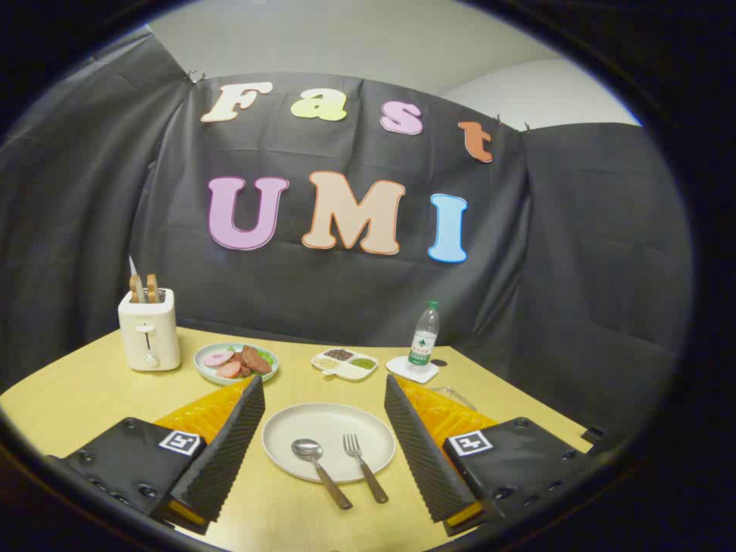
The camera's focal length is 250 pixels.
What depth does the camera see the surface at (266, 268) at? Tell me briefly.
Looks like 79.4 centimeters.
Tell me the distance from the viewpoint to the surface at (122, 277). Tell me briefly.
About 56.2 centimeters.
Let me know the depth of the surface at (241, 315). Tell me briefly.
Estimated at 79.0 centimeters.
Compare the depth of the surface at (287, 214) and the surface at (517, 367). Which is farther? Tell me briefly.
The surface at (517, 367), I'd say.
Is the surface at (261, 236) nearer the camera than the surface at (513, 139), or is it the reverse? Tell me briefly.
The surface at (261, 236) is closer to the camera.
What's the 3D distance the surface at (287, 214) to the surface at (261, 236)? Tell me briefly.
It's about 12.2 centimeters.
